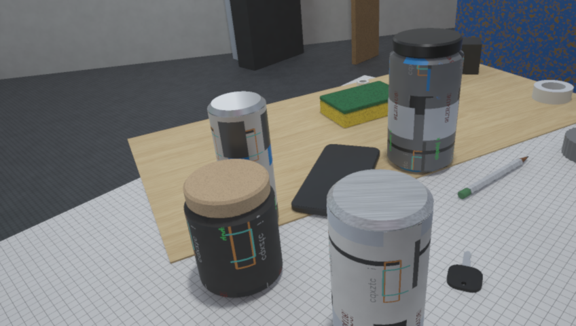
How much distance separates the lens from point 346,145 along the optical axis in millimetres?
584

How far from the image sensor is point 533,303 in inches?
13.80

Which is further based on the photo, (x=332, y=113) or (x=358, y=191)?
(x=332, y=113)

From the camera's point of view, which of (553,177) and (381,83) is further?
(381,83)

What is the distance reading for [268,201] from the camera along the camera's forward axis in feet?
1.178

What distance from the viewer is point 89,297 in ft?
1.304

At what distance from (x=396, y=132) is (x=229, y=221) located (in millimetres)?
255

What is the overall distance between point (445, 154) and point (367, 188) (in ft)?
0.856

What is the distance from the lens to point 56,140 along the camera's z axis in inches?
95.35

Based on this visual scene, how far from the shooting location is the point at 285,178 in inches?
21.26

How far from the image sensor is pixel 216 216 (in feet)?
1.109

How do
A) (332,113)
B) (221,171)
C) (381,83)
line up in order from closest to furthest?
(221,171) → (332,113) → (381,83)

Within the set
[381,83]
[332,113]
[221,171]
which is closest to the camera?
[221,171]

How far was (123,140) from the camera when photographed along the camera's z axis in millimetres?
2347

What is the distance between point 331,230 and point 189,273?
183 millimetres

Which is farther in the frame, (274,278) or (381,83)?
(381,83)

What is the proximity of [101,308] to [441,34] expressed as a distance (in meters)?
0.423

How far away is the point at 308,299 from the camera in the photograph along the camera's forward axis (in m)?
0.374

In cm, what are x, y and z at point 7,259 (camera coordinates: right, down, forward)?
(-28.2, 9.6, 45.4)

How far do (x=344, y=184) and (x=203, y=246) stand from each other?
0.130 m

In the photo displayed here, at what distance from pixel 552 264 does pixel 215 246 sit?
0.930 ft

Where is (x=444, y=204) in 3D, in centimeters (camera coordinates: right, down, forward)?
(16.3, 4.4, 47.2)

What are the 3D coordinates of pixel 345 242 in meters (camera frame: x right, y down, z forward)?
(0.035, 0.048, 0.275)
